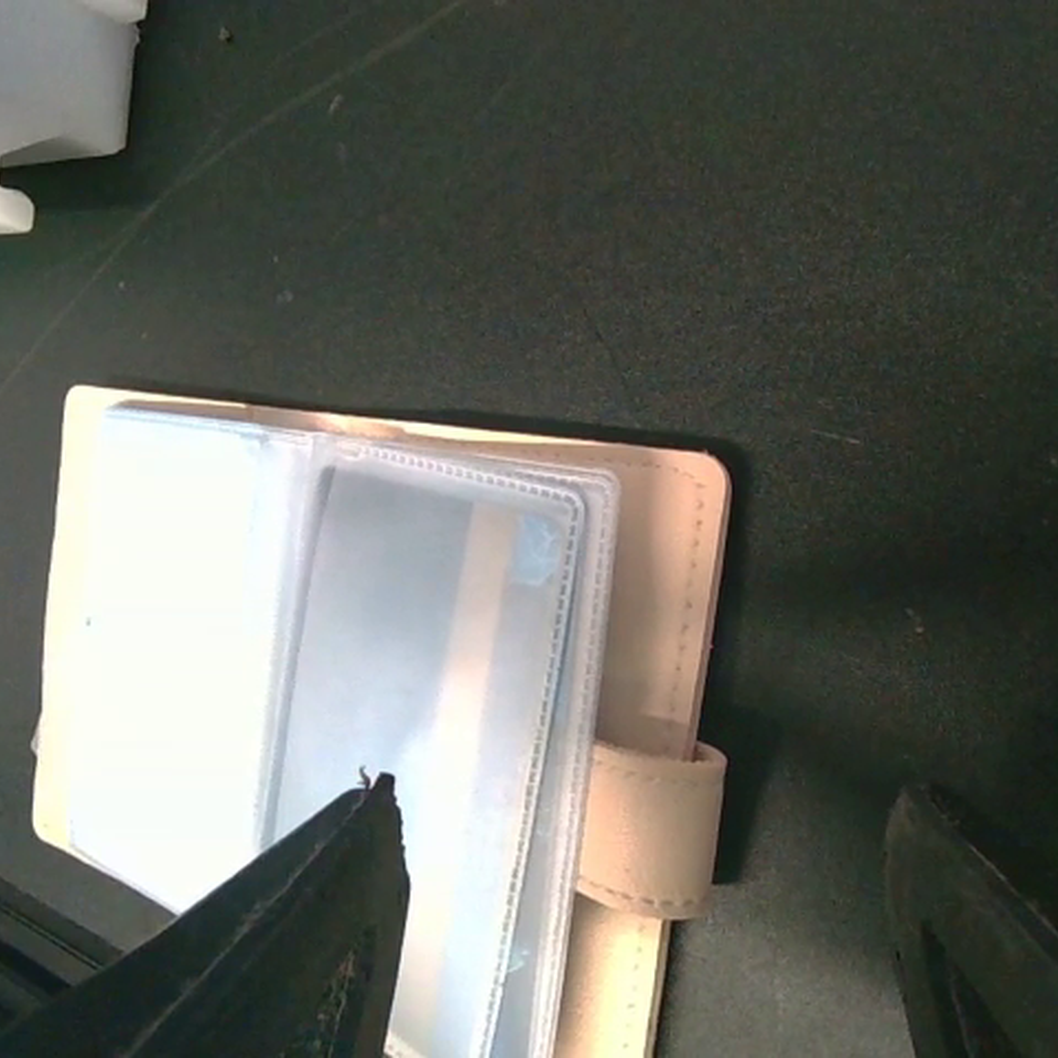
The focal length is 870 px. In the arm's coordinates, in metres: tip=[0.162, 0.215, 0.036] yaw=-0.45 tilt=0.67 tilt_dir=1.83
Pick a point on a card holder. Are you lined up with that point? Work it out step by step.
Card holder: pixel (190, 640)
Going straight down, the gripper lands at: (726, 784)
Gap right in the image ≈ -0.110 m
Gap up in the image ≈ 0.016 m
Image right, in the arm's axes = (cos(yaw), sin(yaw)) = (cos(-0.45), sin(-0.45)) = (0.900, -0.435)
Image up, in the arm's axes = (-sin(yaw), cos(yaw)) = (0.435, 0.900)
Move = gap right × image right + gap up × image up = -0.110 × (0.900, -0.435) + 0.016 × (0.435, 0.900) = (-0.092, 0.062) m
New position = tip + move = (0.162, 0.215) + (-0.092, 0.062) = (0.070, 0.277) m
Distance to move = √((-0.092)² + 0.062²) = 0.111 m
Lined up (within 0.02 m)? 0.111 ≥ 0.02, so no
